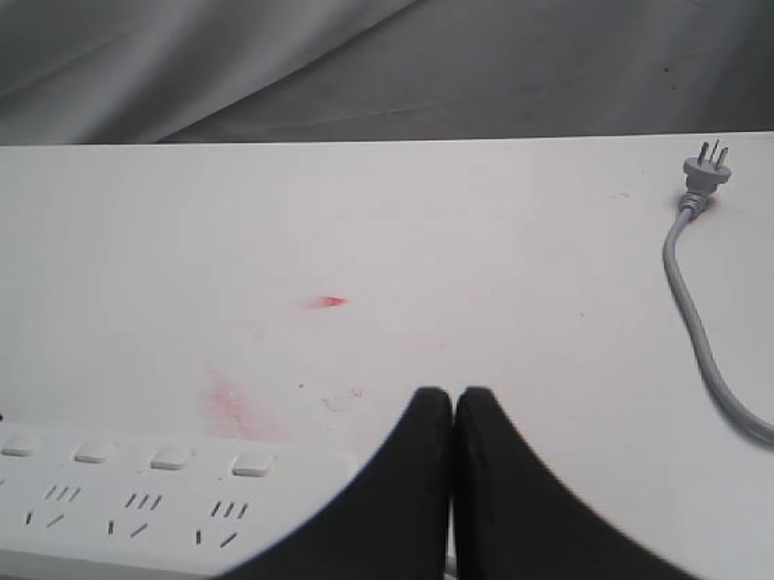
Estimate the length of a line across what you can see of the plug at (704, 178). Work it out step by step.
True size: about 3.1 cm
Edges: (685, 160), (715, 189)
Size in pixels = sqrt((715 - 685)^2 + (189 - 160)^2) = 42 px
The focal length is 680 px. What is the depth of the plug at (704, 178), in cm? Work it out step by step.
Depth = focal length * true size / size in pixels = 680 * 3.1 / 42 = 50.2 cm
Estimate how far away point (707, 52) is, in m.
1.110
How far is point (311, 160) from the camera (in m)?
0.688
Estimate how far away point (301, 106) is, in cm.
128.6
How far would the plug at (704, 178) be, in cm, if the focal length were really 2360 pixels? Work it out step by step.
Depth = focal length * true size / size in pixels = 2360 * 3.1 / 42 = 174.2 cm
